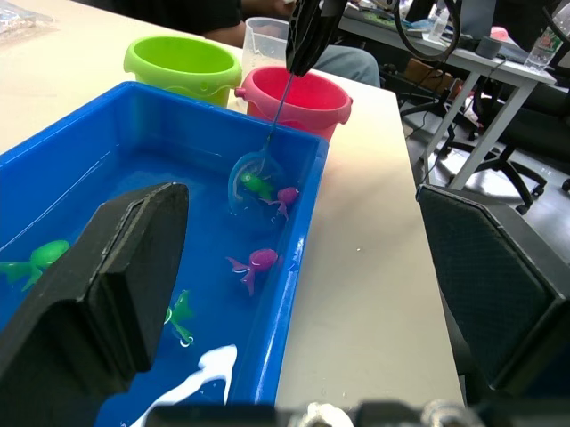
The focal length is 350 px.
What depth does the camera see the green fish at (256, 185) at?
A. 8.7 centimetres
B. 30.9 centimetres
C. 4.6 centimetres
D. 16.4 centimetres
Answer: B.
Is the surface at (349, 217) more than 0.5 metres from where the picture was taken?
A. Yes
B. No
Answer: B.
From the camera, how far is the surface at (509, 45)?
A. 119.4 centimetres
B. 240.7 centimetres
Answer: A.
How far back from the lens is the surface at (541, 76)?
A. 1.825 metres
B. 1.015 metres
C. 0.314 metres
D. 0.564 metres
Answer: B.
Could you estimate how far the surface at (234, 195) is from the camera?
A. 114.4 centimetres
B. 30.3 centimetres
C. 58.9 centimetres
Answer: B.
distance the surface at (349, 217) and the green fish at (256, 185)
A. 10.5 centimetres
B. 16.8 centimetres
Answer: A.
